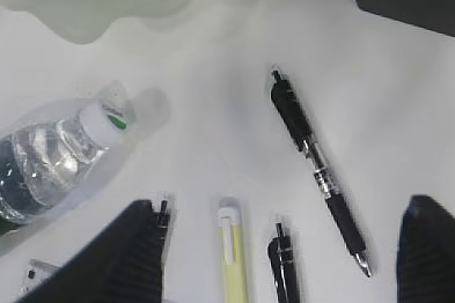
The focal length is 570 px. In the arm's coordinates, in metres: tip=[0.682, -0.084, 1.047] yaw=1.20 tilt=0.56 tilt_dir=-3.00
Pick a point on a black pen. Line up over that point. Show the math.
Black pen: at (284, 98)
Spot straight below the gripper: (384, 154)
Offset right in the image ≈ -0.067 m
Offset up in the image ≈ 0.037 m
Image right, in the arm's axes = (cos(yaw), sin(yaw)) = (cos(1.20), sin(1.20)) = (0.362, 0.932)
Image up, in the arm's axes = (-sin(yaw), cos(yaw)) = (-0.932, 0.362)
Move = offset right × image right + offset up × image up = -0.067 × (0.362, 0.932) + 0.037 × (-0.932, 0.362) = (-0.059, -0.049) m
Goal = tip + move = (0.682, -0.084) + (-0.059, -0.049) = (0.623, -0.133) m
Length of the move = √((-0.059)² + (-0.049)²) = 0.077 m
Lined up before moving (within 0.02 m)? 0.077 ≥ 0.02, so no
